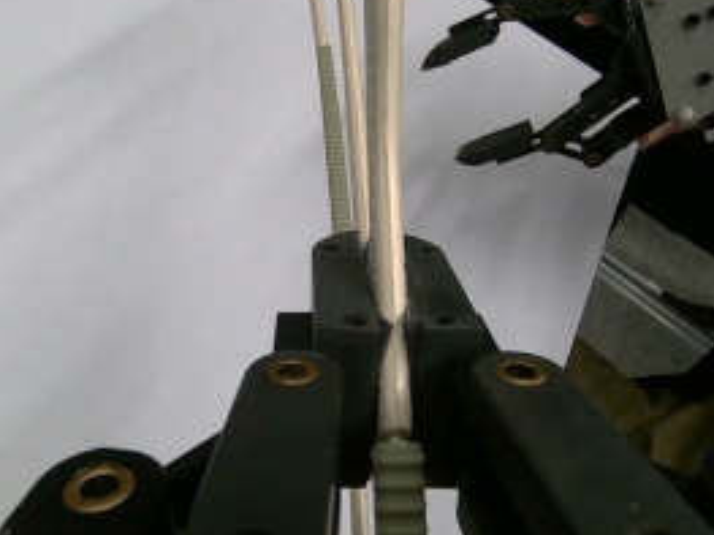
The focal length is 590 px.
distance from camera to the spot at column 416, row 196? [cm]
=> I'd estimate 38.7 centimeters.
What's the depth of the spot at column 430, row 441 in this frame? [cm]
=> It's about 8.6 centimeters away.
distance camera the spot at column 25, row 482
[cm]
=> Around 22.2 centimeters.
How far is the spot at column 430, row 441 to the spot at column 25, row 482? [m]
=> 0.204 meters or so.
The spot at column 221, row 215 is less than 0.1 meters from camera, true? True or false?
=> false
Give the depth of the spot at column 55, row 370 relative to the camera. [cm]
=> Close to 24.8 centimeters.
